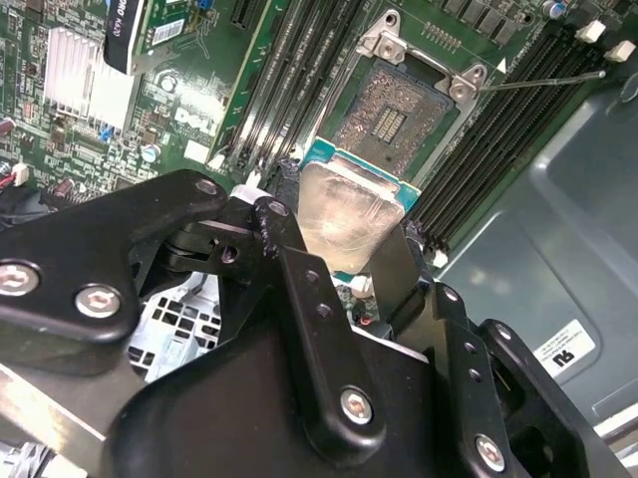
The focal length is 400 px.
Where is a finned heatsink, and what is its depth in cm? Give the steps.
Pixel: (85, 89)
Edges: (46, 66), (136, 91)
Size in pixels = sqrt((136 - 46)^2 + (91 - 66)^2) = 93 px
Physical size ≈ 4.7 cm
Distance = focal length * physical size / size in pixels = 400 * 4.7 / 93 = 20.2 cm
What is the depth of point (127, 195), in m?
0.086
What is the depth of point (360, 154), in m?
0.237
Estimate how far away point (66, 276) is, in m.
0.061
